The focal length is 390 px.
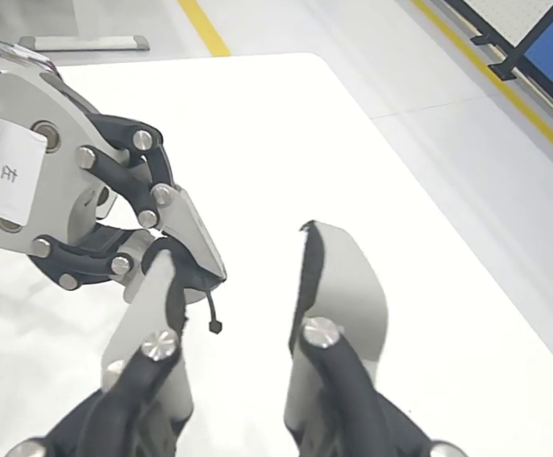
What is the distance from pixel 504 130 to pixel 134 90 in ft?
6.245

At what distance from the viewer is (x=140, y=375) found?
76mm

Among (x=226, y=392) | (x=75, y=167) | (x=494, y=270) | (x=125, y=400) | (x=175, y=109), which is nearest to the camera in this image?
(x=125, y=400)

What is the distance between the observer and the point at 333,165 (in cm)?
53.0

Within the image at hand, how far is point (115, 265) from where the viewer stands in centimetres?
15.0

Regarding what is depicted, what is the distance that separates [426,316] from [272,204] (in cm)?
22.7

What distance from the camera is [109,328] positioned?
319 mm

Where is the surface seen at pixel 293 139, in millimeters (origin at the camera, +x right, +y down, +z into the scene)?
(23, -125, 535)

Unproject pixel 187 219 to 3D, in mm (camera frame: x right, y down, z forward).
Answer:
(-38, -4, 155)

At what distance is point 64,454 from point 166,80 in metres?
0.533

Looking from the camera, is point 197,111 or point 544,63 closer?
point 197,111

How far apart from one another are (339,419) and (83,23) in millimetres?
1659

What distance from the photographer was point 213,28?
170.4 cm

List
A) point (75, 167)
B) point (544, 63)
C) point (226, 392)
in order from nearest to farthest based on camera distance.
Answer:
point (75, 167)
point (226, 392)
point (544, 63)

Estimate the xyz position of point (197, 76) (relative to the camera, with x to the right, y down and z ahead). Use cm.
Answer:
(-11.6, -22.2, 54.6)

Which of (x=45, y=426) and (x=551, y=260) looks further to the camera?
(x=551, y=260)

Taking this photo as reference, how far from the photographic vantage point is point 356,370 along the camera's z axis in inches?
3.07

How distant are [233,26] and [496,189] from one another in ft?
4.519

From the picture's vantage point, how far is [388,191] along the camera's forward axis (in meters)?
0.535

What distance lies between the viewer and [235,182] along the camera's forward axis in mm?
461

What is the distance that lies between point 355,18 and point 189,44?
957 mm

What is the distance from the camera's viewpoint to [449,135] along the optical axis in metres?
1.756

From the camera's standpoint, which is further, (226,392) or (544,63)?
(544,63)
